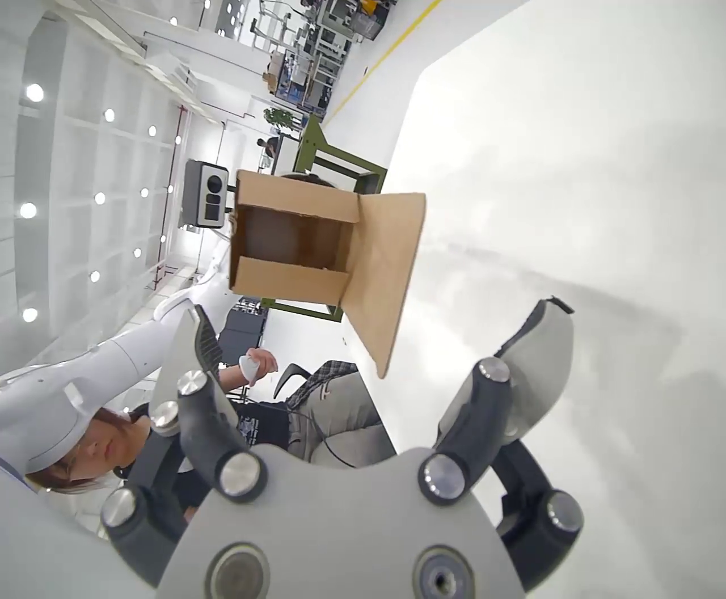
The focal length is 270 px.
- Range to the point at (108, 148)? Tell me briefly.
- About 424 centimeters from the camera.
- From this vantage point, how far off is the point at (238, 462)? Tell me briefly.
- About 6 centimeters from the camera.
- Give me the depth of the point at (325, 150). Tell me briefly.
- 96 centimeters.
